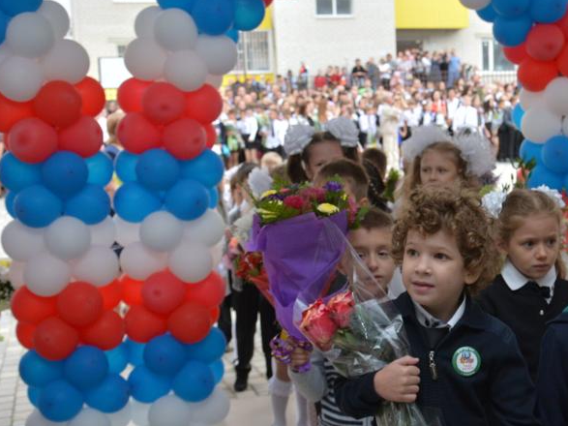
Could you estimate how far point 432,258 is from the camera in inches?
96.7

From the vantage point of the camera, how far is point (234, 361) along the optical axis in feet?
24.4

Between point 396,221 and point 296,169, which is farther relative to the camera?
point 296,169

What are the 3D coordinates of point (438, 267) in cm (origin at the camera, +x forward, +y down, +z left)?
(245, 14, -41)

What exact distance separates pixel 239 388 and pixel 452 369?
4.31 metres

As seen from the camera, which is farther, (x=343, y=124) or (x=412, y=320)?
(x=343, y=124)

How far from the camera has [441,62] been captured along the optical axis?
2978cm

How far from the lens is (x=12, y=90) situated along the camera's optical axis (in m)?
4.58

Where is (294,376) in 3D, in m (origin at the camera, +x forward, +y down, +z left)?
(3.05, 0.53, -0.04)

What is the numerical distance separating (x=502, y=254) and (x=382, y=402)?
2.81 ft

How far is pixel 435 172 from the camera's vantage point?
4438mm

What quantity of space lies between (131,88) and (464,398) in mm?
3082

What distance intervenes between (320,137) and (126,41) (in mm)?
24949

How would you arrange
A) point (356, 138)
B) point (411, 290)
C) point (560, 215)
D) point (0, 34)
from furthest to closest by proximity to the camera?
point (356, 138), point (0, 34), point (560, 215), point (411, 290)

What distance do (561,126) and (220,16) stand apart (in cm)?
225

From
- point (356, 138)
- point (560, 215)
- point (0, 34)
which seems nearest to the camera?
point (560, 215)

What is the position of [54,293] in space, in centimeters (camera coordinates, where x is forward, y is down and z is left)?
(482, 40, 112)

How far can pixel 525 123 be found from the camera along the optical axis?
5.81 metres

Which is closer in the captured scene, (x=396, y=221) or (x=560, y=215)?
(x=396, y=221)

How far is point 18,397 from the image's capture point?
6.81m

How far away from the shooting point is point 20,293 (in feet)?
15.9

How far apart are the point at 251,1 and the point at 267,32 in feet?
88.8

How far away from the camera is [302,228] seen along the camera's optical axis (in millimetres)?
3043
